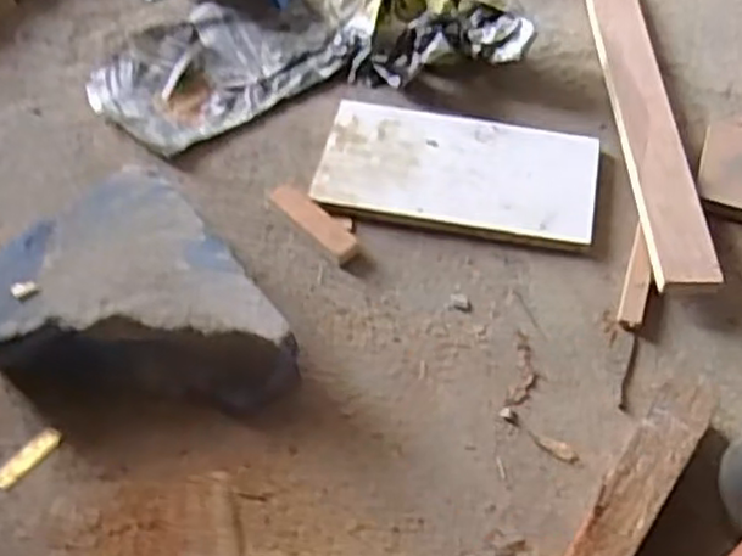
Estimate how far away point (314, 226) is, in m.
0.80
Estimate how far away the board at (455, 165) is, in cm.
86.1
